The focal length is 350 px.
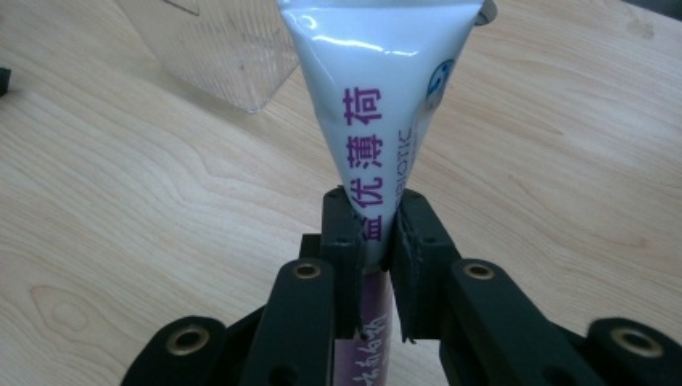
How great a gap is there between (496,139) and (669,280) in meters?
0.144

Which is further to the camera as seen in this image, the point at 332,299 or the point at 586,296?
the point at 586,296

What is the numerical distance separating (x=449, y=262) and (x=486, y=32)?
0.308 metres

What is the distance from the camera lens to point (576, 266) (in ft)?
0.755

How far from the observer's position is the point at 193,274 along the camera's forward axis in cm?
22.2

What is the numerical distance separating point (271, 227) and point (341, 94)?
18.0cm

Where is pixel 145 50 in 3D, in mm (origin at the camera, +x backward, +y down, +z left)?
(-296, -121, 166)

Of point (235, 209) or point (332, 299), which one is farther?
point (235, 209)

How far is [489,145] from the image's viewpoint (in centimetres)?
26.6

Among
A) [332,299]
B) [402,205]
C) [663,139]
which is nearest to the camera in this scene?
[332,299]

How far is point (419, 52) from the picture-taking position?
0.209ft

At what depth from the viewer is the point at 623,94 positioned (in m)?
0.290

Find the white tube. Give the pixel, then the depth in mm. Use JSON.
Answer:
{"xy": [378, 121], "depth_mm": 70}

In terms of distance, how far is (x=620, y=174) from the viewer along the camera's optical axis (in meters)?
0.259

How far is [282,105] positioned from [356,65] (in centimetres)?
22.3

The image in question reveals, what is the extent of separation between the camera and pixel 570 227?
241mm

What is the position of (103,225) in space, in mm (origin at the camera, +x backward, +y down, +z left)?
(-233, 22, 159)

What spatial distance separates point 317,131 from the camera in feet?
0.880
